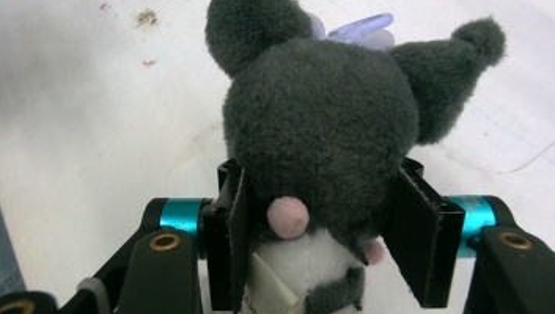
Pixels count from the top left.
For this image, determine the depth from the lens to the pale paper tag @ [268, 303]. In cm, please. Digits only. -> 8.0
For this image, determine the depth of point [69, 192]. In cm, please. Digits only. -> 24.0
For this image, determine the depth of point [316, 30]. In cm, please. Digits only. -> 9.2
